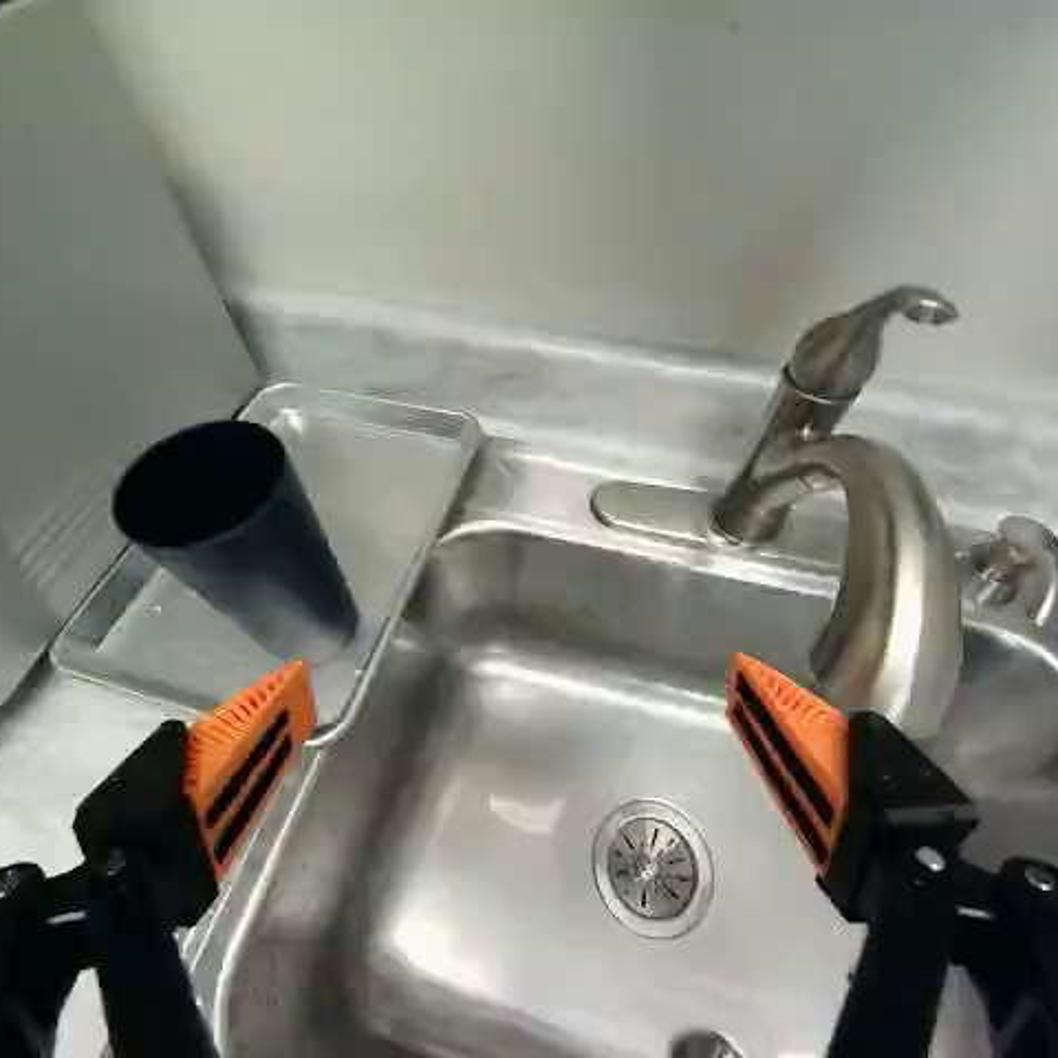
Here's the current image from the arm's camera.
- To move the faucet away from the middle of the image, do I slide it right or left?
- right
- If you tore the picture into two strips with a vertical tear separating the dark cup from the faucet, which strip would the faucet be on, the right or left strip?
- right
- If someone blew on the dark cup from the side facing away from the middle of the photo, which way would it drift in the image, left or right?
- right
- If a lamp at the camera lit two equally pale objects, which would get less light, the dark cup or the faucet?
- the dark cup
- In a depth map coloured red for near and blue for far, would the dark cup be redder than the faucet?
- no
